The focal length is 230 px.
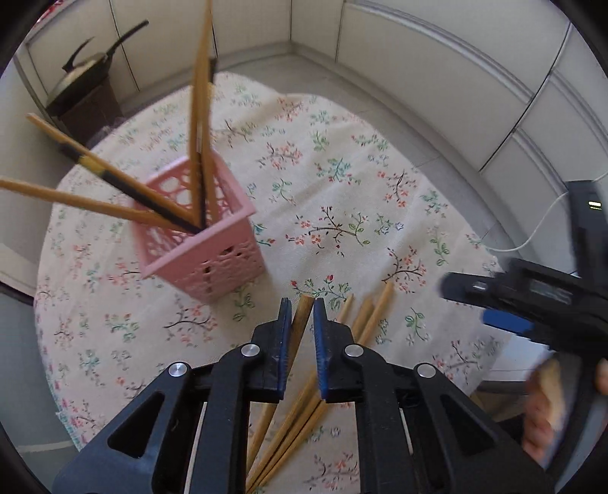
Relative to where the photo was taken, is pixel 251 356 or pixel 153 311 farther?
pixel 153 311

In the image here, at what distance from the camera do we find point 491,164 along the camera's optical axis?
1.586 ft

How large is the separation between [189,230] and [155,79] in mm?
1111

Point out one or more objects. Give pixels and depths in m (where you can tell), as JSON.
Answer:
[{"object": "pink lattice holder", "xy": [205, 243], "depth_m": 0.123}, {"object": "stand", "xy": [92, 114]}]

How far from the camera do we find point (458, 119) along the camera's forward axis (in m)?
0.507

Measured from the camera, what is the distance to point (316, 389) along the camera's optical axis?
0.177 metres

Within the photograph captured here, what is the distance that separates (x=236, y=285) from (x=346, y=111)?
1.018ft

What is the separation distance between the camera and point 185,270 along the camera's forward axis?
13.5 cm

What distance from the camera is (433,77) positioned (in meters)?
0.483

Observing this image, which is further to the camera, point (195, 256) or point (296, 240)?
point (296, 240)

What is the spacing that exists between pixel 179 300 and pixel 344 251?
6.67 inches

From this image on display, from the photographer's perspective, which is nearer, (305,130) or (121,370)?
(121,370)

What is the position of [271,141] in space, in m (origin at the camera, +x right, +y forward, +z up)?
(-0.044, 0.288, 0.142)

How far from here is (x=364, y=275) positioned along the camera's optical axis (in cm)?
22.0

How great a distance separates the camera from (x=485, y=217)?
58.9 cm

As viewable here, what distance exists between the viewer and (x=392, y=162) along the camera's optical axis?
0.922 feet

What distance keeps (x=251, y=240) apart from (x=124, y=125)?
1.338 ft

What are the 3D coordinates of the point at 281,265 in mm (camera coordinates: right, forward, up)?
(-22, 220, -15)
